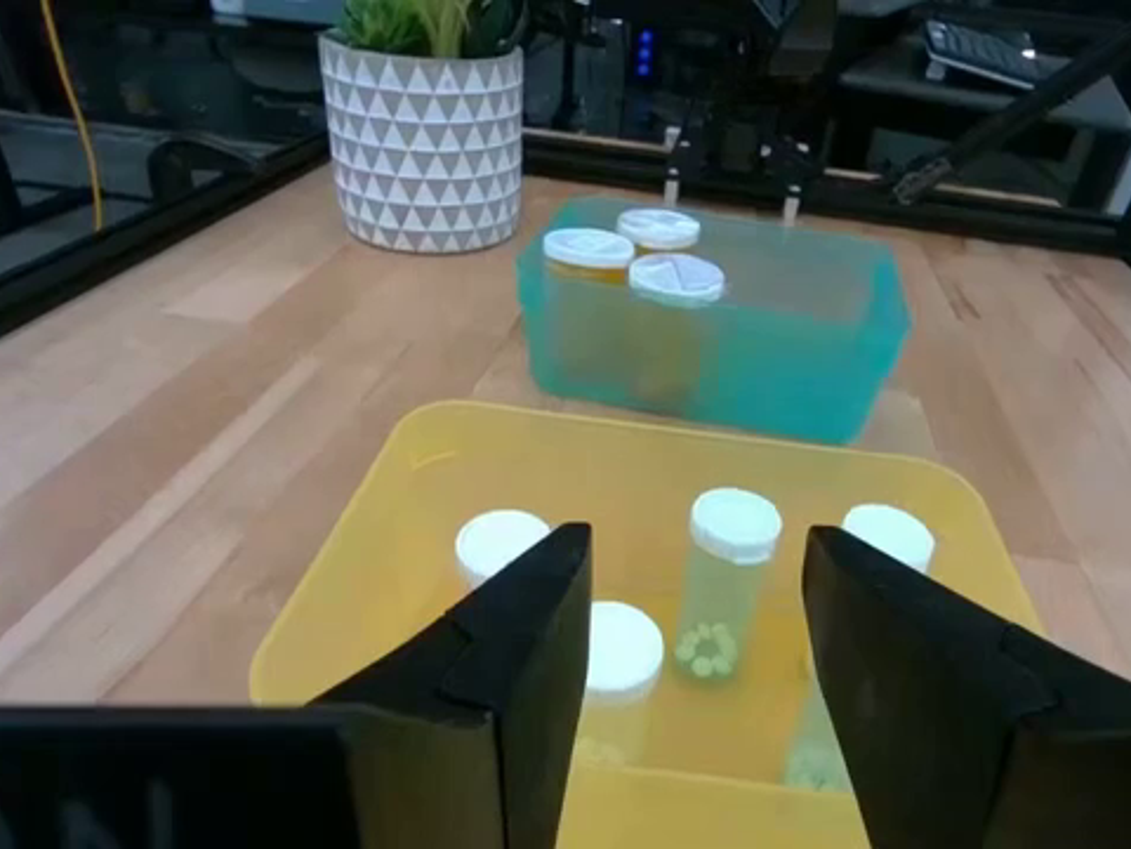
In reality, the small bottle seen at (736, 520) is 21 mm wide.
In this image, the depth of the yellow bin seen at (474, 458) is roughly 263 mm.
The camera depth at the small bottle seen at (736, 520) is 226 mm.
